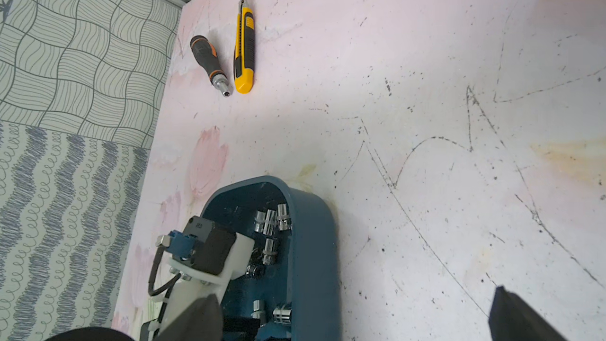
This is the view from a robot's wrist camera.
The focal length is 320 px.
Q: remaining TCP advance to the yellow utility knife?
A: 0.392 m
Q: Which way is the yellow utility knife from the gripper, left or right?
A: left
